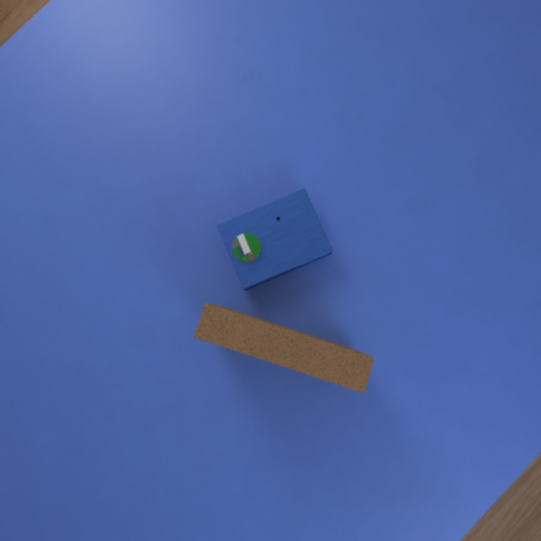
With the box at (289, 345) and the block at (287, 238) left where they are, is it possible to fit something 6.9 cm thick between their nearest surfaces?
No
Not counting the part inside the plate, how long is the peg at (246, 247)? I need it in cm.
0.8
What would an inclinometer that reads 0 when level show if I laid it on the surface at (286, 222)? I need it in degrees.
0
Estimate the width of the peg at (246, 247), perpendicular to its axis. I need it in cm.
4.7
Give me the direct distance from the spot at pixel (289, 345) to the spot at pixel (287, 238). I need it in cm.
21.6
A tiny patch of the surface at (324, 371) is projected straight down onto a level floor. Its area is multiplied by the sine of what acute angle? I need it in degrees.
90
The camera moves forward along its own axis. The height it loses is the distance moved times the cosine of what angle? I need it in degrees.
7
